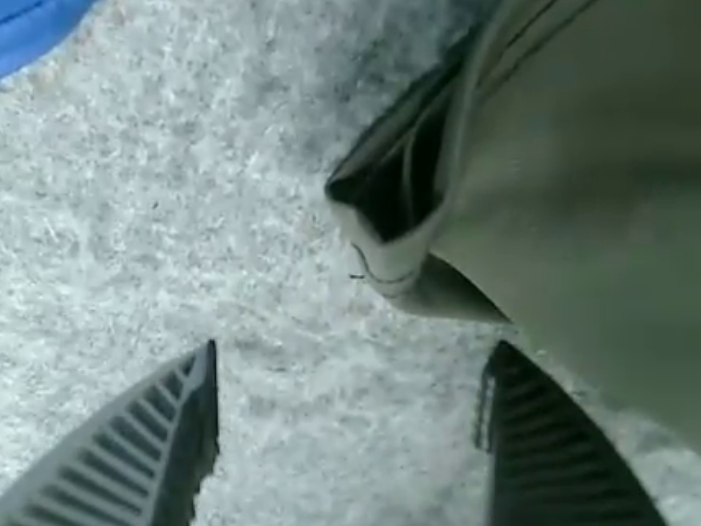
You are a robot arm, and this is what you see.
Measured from the camera, the farther of pixel (115, 525) and pixel (336, 135) is pixel (336, 135).
Of pixel (82, 462) and pixel (205, 158), the lower depth value goes to pixel (82, 462).
Of the two, pixel (13, 269) and pixel (13, 520), the one nearest the camera is pixel (13, 520).
Pixel (249, 299) lies at roughly 6.8 in from the camera.
Between pixel (82, 462) and pixel (249, 299), the distance is 3.2 in.
From pixel (205, 158) to pixel (336, 135) it is 1.1 in.
Measured point to point, pixel (115, 525) and pixel (13, 520) are 0.5 in apart.
